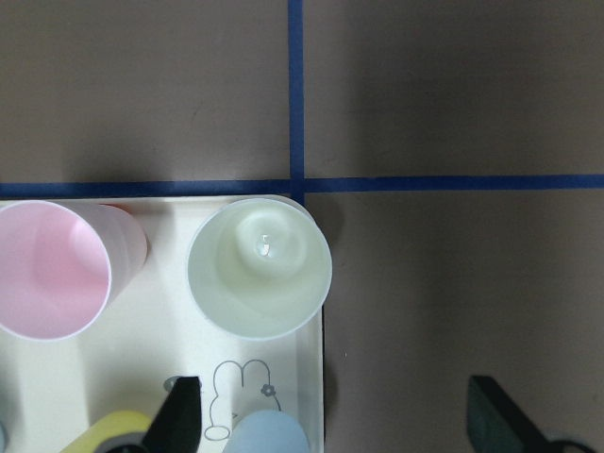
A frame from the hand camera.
Is the camera more than 57 cm away from the spot at (584, 244)? (Y/N)
N.
Need depth of the spot at (255, 44) from the camera. I need it in cm. A rough figure will do.
29 cm.
I'd like to know the distance between the spot at (58, 47) and the spot at (364, 91). I need it in cm. A rough figure will do.
21 cm.
i need the depth for the spot at (494, 226)
I need it in cm. A rough figure will do.
31 cm.
distance from the spot at (255, 44) to the spot at (584, 244), in cm? A rough figure will do.
27 cm.
Checking: how far is the spot at (494, 226) from the spot at (360, 235), in cm? A rough figure will do.
10 cm.
For this image, determine the depth of the spot at (360, 235). I need it in cm. A rough figure will do.
31 cm.
